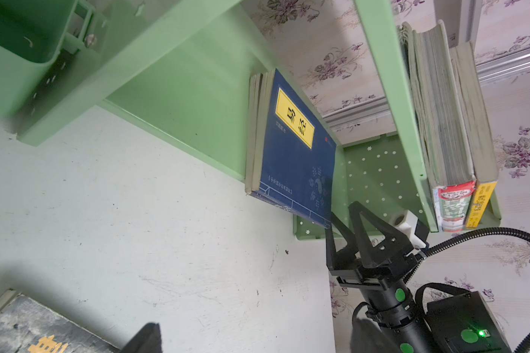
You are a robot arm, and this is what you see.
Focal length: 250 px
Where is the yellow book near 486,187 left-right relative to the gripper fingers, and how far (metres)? 0.205 right
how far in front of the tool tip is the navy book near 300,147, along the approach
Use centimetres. 24.5
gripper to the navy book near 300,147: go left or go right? right
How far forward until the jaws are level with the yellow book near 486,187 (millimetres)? 143
